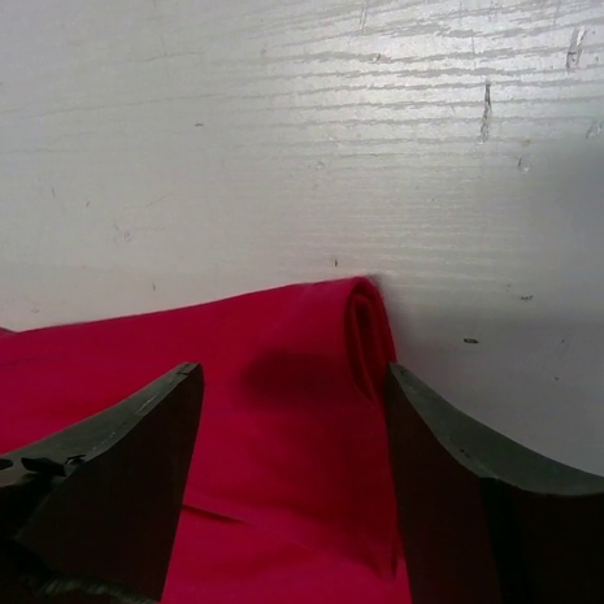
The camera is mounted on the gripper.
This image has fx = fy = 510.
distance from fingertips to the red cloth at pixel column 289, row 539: 9.6 centimeters
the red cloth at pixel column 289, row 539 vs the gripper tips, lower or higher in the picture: lower
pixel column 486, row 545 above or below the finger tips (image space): below
